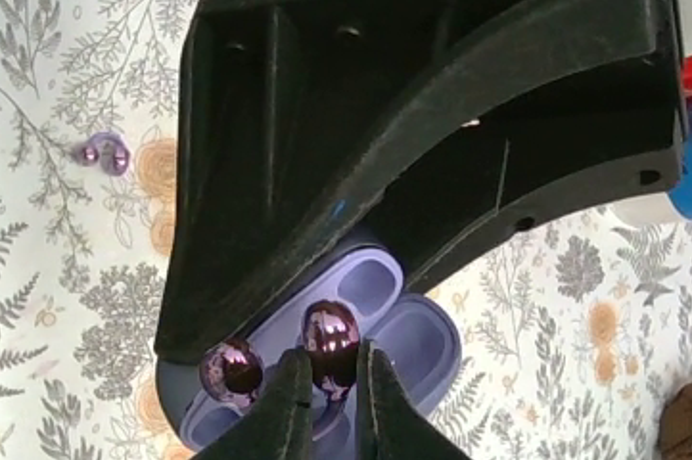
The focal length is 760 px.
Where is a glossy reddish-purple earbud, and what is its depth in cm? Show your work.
Position in the image: (230, 370)
Edges: (210, 396), (254, 353)
Size in the image = sqrt((254 - 210)^2 + (396 - 353)^2) = 62 px
Physical size: about 1.2 cm
Distance from the camera = focal length * physical size / size in the image = 760 * 1.2 / 62 = 14.7 cm
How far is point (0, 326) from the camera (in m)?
0.424
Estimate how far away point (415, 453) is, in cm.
9.1
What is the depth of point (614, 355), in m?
0.702
